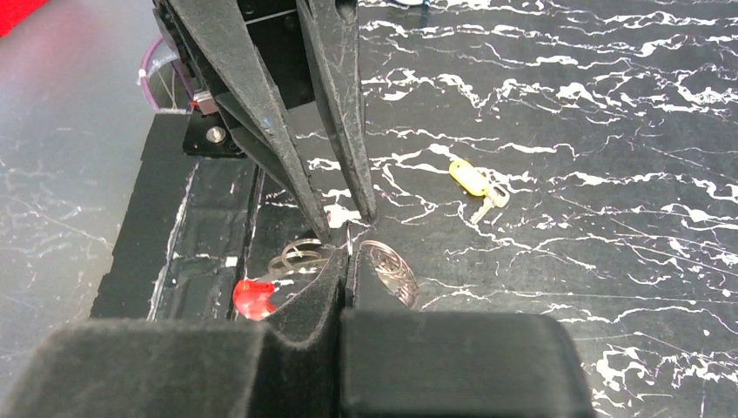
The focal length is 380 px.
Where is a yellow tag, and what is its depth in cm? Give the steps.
Position in the image: (467, 176)
Edges: (452, 162), (487, 193)
Apparent span = sqrt((487 - 452)^2 + (193 - 162)^2) = 47 px
Physical span: about 4.9 cm
Distance from the camera = focal length * physical span / apparent span = 380 * 4.9 / 47 = 39.6 cm
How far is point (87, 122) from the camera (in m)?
0.419
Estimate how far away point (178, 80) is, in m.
0.450
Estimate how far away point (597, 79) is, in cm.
46.3
